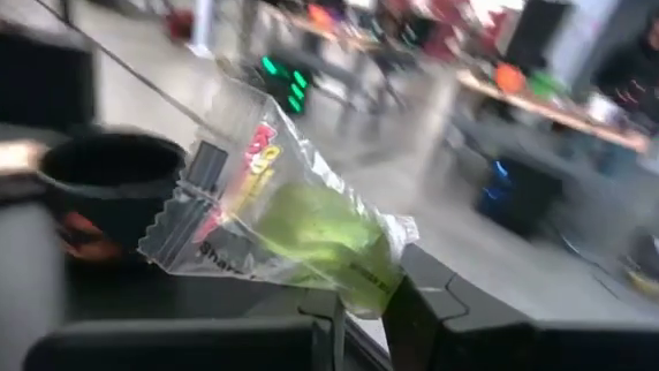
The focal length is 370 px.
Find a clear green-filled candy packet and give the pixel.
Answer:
(282, 218)

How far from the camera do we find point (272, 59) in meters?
3.542

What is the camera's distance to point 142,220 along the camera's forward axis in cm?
43.6

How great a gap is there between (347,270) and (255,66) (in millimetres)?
4186

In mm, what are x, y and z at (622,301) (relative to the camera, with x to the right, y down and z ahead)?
(1716, 678, 2226)

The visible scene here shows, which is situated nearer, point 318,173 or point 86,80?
point 318,173

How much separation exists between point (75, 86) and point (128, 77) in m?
1.292

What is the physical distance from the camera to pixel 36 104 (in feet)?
7.067

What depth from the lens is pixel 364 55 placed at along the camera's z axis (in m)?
3.276

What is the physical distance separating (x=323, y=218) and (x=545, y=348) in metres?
0.059

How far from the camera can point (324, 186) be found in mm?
93

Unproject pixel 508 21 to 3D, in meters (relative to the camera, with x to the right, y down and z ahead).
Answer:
(1.328, -1.218, 2.789)

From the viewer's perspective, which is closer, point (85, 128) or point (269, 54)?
point (85, 128)

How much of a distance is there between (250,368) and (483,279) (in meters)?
2.275

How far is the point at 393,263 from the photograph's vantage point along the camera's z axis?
84 mm

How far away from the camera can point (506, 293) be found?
6.629ft

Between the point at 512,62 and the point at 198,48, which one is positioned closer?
the point at 512,62

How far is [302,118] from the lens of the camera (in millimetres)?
3619
